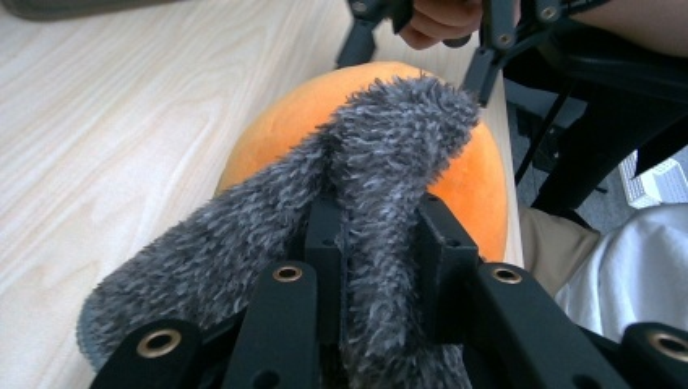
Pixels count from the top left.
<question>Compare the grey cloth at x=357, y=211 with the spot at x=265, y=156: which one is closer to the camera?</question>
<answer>The grey cloth at x=357, y=211.</answer>
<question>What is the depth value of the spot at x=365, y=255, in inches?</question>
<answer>3.3 in.</answer>
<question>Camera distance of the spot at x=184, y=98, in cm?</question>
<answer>24.7 cm.</answer>
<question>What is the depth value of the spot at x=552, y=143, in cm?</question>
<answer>138.3 cm.</answer>
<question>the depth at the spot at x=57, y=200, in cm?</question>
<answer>18.7 cm.</answer>
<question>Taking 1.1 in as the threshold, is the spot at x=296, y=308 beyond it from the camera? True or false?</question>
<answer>True.</answer>
